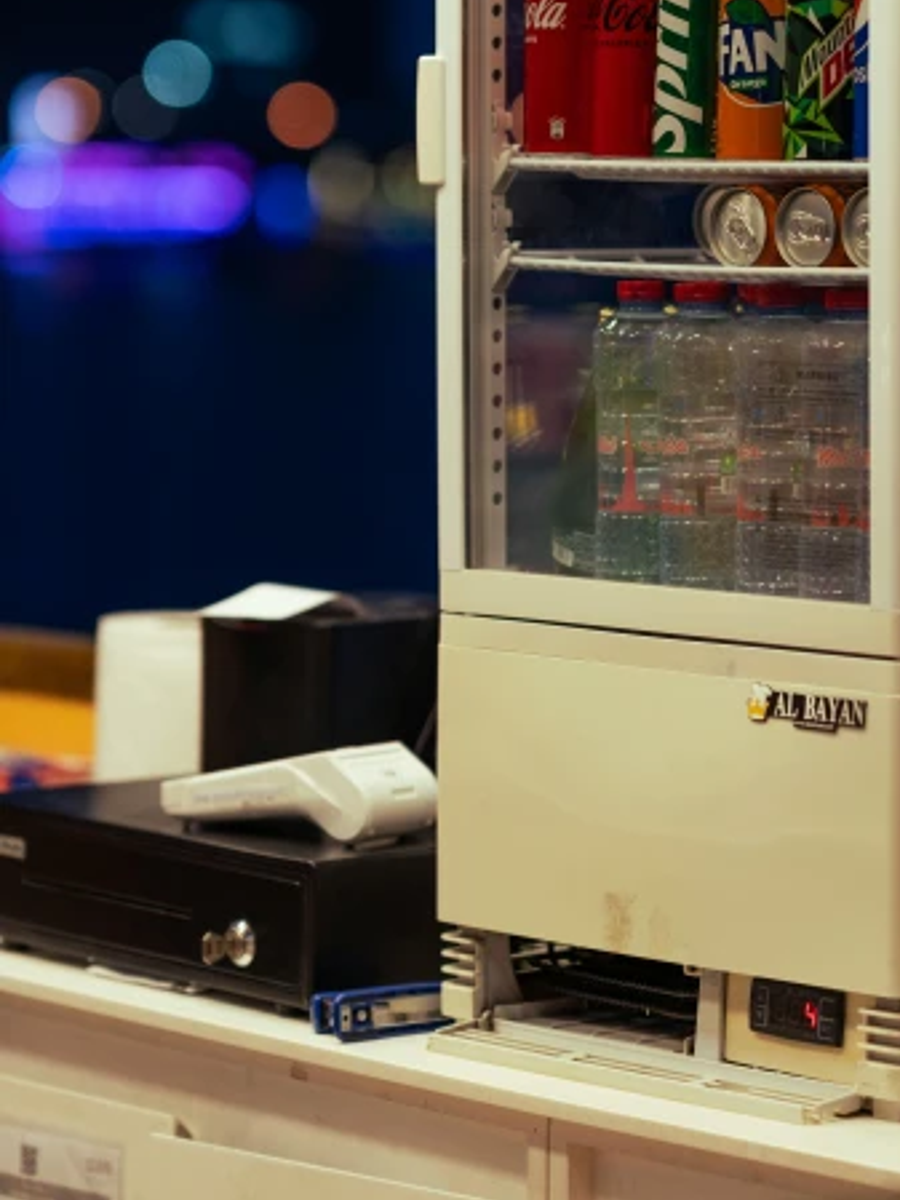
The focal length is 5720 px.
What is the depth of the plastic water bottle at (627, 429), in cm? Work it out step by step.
Endpoints: (629, 280), (623, 581)
Real size: about 28.2 cm
Apparent size = sqrt((629 - 623)^2 + (581 - 280)^2) = 301 px
Depth = focal length * real size / apparent size = 5720 * 28.2 / 301 = 535.9 cm
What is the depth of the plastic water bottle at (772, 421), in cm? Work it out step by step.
Endpoints: (774, 284), (764, 592)
Real size: about 27.8 cm
Apparent size = sqrt((774 - 764)^2 + (592 - 284)^2) = 308 px
Depth = focal length * real size / apparent size = 5720 * 27.8 / 308 = 516.3 cm
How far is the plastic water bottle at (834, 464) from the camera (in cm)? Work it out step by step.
Endpoints: (834, 289), (834, 600)
Real size: about 27.7 cm
Apparent size = 600 - 289 = 311 px
Depth = focal length * real size / apparent size = 5720 * 27.7 / 311 = 509.5 cm
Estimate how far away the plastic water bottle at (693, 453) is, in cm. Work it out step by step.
Endpoints: (697, 282), (697, 588)
Real size: about 28.3 cm
Apparent size = 588 - 282 = 306 px
Depth = focal length * real size / apparent size = 5720 * 28.3 / 306 = 529.0 cm
